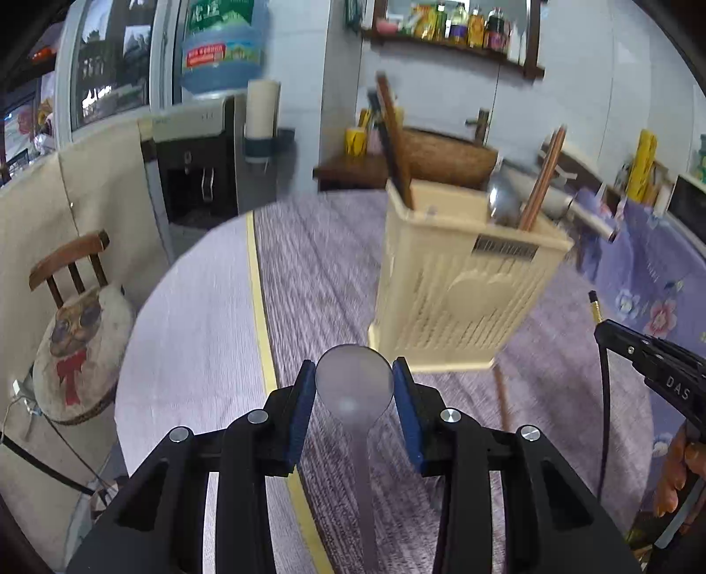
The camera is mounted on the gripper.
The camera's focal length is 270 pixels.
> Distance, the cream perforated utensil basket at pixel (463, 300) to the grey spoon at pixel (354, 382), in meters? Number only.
0.109
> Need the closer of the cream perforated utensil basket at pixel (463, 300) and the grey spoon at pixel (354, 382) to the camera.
grey spoon
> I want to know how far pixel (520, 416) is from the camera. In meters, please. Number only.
0.209
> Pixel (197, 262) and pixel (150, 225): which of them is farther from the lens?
pixel (150, 225)
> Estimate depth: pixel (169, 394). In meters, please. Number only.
0.195
